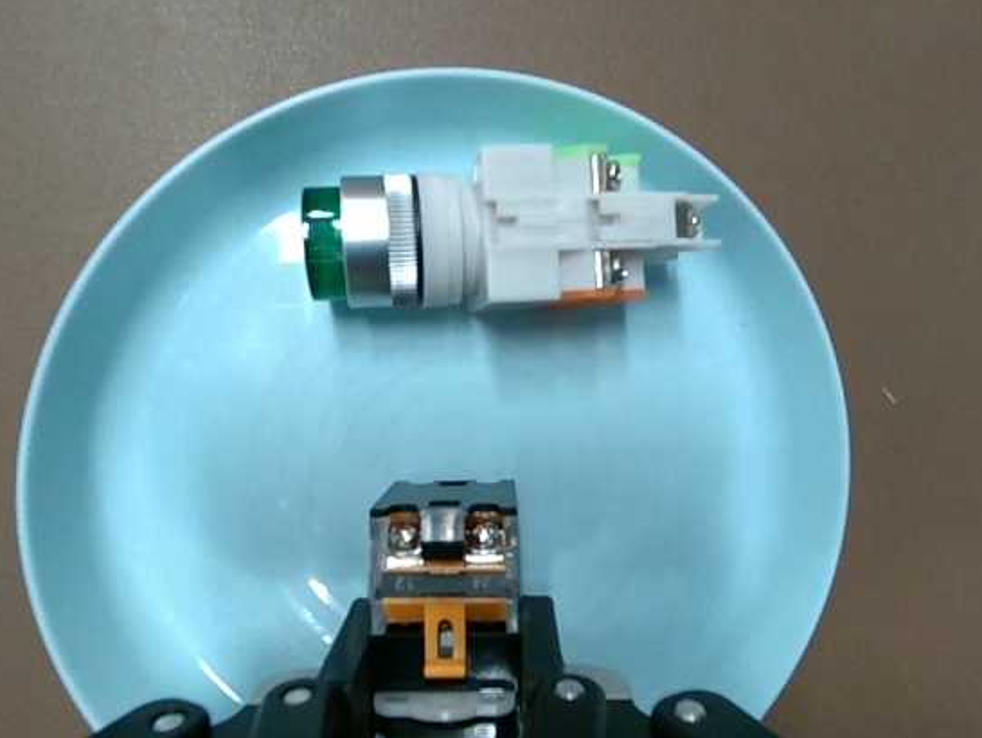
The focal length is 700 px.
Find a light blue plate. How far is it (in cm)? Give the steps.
Pixel: (222, 422)
Edge pixels: (29, 401), (840, 388)
Apparent span = √((840 - 29)² + (401 - 388)²) = 811 px
Real span ≈ 17.8 cm
Distance from the camera = focal length × real span / apparent span = 700 × 17.8 / 811 = 15.4 cm
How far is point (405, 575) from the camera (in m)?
0.137
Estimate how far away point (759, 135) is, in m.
0.178
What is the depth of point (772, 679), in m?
0.173
